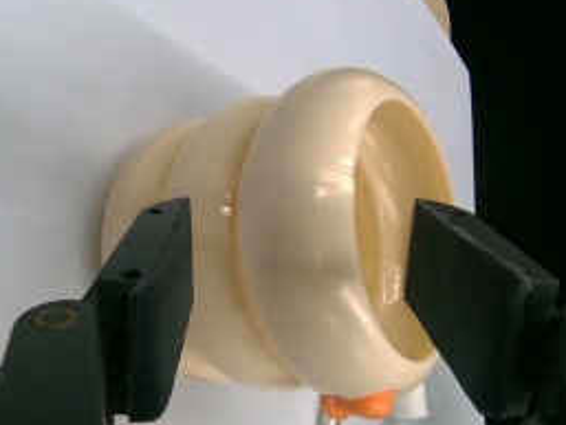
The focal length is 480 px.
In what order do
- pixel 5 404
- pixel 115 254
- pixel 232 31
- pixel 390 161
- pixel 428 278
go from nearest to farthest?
1. pixel 5 404
2. pixel 115 254
3. pixel 428 278
4. pixel 390 161
5. pixel 232 31

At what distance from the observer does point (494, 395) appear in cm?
8.1

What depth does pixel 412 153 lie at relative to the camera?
0.171m

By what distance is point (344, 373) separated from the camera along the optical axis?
0.120m

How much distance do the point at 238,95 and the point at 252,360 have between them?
0.142 m

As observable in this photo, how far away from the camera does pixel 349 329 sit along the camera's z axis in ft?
0.377

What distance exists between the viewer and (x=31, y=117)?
154 millimetres

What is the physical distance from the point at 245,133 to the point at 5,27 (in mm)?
87

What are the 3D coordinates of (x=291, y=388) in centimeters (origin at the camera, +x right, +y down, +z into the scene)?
(0.3, 5.5, 14.6)

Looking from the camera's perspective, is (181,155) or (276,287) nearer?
(276,287)

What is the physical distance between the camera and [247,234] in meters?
0.121

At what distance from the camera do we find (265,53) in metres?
0.259

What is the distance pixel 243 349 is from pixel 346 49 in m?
0.253

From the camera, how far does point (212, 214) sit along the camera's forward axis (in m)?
0.133

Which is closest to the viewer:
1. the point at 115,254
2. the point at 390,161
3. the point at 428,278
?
the point at 115,254

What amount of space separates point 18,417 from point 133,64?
0.165 meters

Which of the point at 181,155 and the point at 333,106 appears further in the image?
the point at 181,155

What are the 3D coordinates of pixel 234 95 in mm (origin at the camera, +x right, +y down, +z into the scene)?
(-24, -57, 235)

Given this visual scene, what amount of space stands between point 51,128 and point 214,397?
0.126 metres

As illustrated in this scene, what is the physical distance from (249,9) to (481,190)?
491mm

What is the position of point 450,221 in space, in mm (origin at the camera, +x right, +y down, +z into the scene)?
(33, 2, 97)

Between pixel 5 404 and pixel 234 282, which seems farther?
pixel 234 282

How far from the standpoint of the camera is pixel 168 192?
0.143 metres
